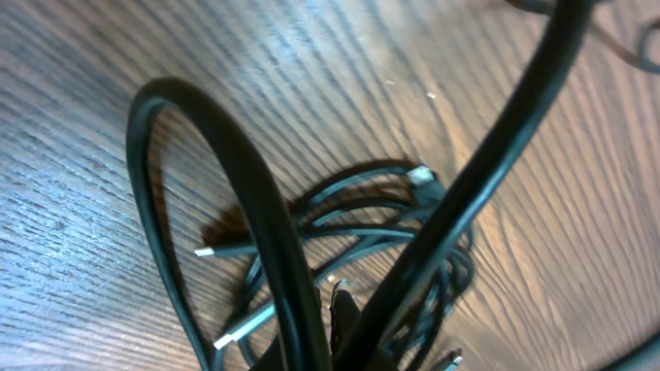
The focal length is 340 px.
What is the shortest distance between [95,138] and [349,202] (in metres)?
0.084

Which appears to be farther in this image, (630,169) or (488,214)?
(630,169)

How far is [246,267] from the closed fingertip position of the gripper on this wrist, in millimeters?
46

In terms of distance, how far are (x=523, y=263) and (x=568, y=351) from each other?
23.2 centimetres

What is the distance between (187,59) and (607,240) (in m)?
0.313

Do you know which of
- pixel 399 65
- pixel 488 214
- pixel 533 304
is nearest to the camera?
pixel 399 65

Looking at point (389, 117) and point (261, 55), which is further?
point (389, 117)

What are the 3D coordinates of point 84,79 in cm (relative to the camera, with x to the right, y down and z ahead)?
(-6.1, -2.6, 8.1)

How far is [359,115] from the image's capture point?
117mm

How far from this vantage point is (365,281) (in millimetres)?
161

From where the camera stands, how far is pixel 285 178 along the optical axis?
4.61 inches

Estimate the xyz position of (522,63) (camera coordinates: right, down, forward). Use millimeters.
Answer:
(78, -50, 135)

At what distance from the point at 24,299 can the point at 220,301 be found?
0.059m

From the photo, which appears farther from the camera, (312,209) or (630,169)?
(630,169)

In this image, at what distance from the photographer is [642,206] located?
254 mm

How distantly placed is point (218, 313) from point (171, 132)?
0.078 m

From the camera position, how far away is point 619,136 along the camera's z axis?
19.1cm

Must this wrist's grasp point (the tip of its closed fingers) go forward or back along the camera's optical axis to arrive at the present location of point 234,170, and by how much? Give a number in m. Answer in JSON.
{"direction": "back", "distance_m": 0.039}

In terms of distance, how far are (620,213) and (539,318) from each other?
105 mm

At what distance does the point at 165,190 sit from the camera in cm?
10.2

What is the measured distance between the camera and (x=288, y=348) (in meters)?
0.054

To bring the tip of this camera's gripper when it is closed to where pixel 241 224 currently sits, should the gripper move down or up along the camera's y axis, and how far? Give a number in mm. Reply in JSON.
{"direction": "up", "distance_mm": 20}

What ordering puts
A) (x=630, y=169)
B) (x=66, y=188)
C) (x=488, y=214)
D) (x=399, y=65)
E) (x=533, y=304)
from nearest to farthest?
(x=66, y=188)
(x=399, y=65)
(x=488, y=214)
(x=630, y=169)
(x=533, y=304)

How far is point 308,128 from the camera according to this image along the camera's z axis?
112 mm

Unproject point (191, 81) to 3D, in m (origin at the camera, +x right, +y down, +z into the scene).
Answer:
(-0.038, -0.029, 0.091)

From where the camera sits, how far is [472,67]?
12.6 cm

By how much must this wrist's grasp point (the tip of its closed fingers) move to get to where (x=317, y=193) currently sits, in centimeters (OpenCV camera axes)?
(-0.4, -3.1, 2.9)
